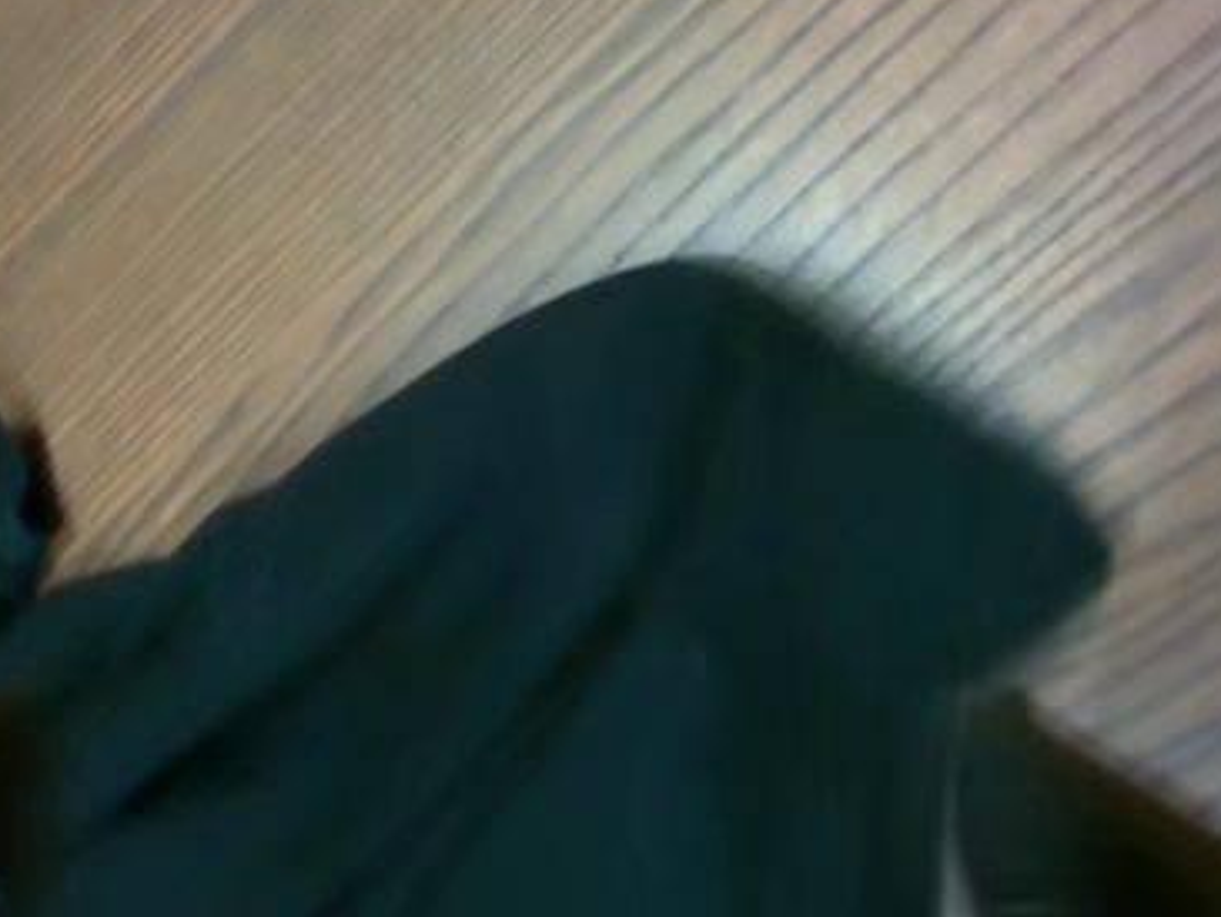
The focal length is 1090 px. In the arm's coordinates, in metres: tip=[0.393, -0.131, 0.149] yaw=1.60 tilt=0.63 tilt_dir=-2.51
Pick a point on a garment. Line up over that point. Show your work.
Garment: pixel (526, 684)
Going straight down, the gripper lands at: (753, 554)
Gap right in the image ≈ -0.052 m
Gap up in the image ≈ -0.031 m
Image right, in the arm's axes = (cos(yaw), sin(yaw)) = (cos(1.60), sin(1.60)) = (-0.029, 1.000)
Image up, in the arm's axes = (-sin(yaw), cos(yaw)) = (-1.000, -0.029)
Move = gap right × image right + gap up × image up = -0.052 × (-0.029, 1.000) + (-0.031) × (-1.000, -0.029) = (0.033, -0.051) m
New position = tip + move = (0.393, -0.131) + (0.033, -0.051) = (0.426, -0.182) m
Length of the move = √(0.033² + (-0.051)²) = 0.061 m
Lined up already (within 0.02 m)? 0.061 ≥ 0.02, so no
